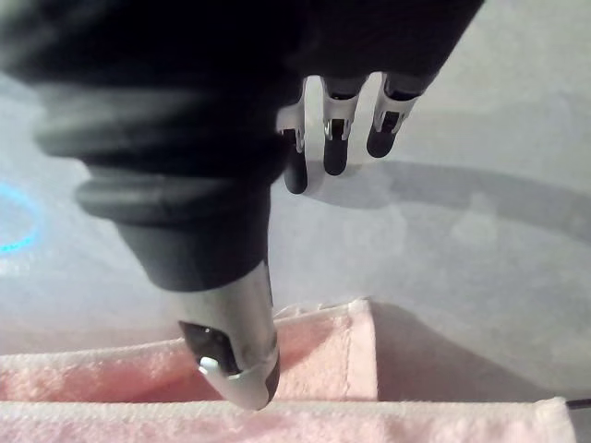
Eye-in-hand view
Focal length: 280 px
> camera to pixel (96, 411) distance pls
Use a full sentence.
Looking through the camera, pixel (96, 411) is about 0.15 metres away.
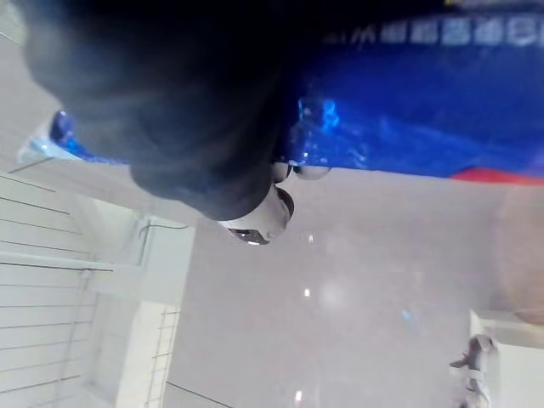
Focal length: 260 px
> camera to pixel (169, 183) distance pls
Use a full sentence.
Looking through the camera, pixel (169, 183) is about 0.07 metres away.
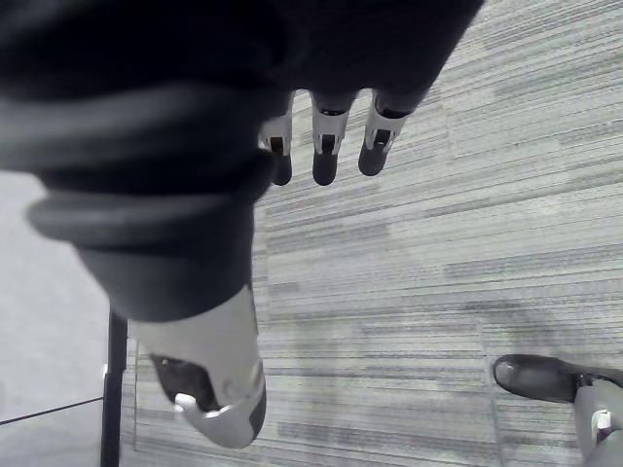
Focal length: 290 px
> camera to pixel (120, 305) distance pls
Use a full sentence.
Looking through the camera, pixel (120, 305) is about 0.07 metres away.
